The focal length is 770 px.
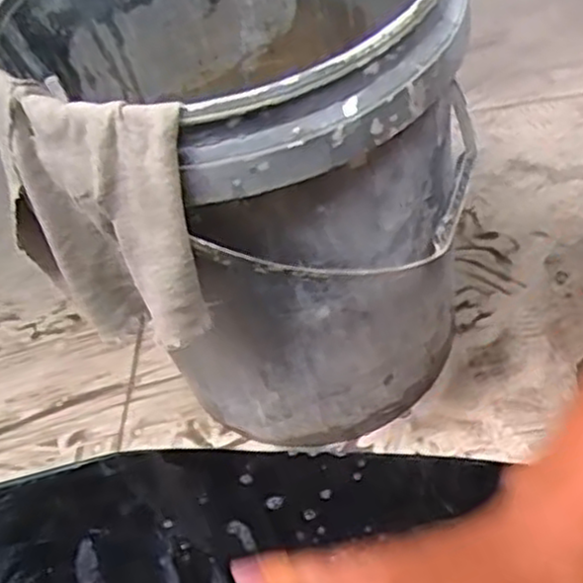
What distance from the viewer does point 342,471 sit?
1.395 ft

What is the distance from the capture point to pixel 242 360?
0.583 meters

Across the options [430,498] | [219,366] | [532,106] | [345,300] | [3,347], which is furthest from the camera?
[532,106]

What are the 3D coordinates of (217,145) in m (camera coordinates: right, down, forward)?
(-0.039, -0.078, 0.416)

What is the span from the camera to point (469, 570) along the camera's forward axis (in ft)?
0.995

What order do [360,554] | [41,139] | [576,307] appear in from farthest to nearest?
[576,307] > [41,139] > [360,554]

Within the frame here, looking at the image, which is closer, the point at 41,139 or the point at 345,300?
the point at 41,139

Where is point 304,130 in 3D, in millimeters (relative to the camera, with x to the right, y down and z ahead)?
(8, -86, 414)

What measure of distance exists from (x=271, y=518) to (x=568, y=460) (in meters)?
0.155

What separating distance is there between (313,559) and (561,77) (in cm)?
80.9

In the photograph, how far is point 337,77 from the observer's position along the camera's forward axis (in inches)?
16.05

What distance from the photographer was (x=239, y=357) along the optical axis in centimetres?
58.4

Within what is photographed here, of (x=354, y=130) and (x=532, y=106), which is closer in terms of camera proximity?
(x=354, y=130)

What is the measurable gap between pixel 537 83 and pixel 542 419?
1.636ft

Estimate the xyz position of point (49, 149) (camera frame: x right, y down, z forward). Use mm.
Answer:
(-135, -80, 444)

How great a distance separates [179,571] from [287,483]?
78 mm

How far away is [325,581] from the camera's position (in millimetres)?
328

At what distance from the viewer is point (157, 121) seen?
400 mm

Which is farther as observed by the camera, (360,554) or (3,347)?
(3,347)

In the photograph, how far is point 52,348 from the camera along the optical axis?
2.711 feet

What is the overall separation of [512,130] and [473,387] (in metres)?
0.370

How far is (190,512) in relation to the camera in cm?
39.5

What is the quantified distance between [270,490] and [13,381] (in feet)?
1.565
